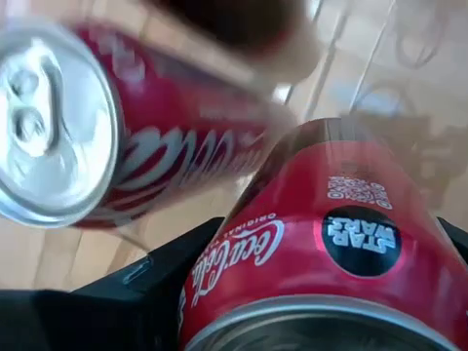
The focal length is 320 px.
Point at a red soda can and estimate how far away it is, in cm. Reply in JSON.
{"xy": [108, 130], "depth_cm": 7.8}
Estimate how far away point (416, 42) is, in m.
0.174
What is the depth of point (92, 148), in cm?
7.9
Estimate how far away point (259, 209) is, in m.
0.066
